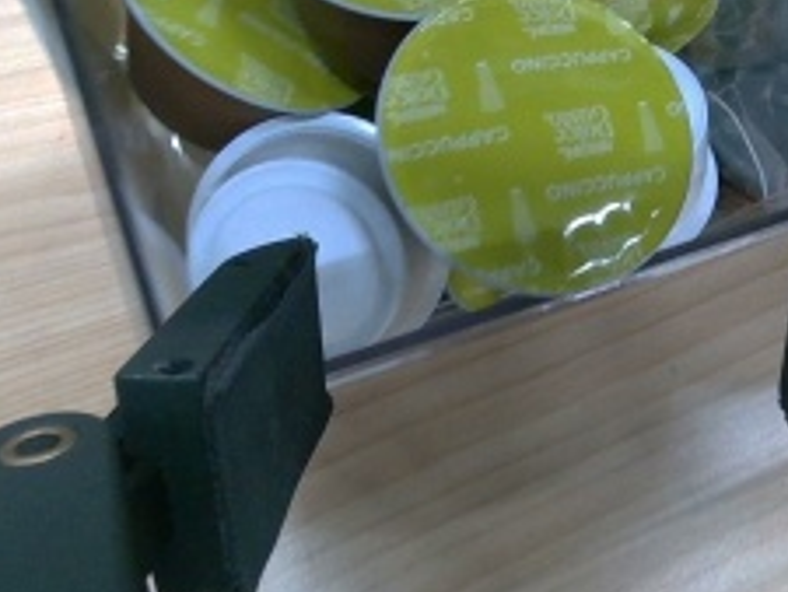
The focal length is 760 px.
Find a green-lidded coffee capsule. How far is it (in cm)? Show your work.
Position in the image: (537, 138)
Edge pixels: (460, 5), (626, 274)
Apparent span = sqrt((626 - 460)^2 + (274 - 5)^2) = 316 px
Actual span: about 5.1 cm
Distance from the camera = focal length * actual span / apparent span = 760 * 5.1 / 316 = 12.3 cm
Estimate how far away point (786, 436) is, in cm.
19.6
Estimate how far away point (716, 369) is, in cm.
20.6
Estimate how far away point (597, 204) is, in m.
0.12
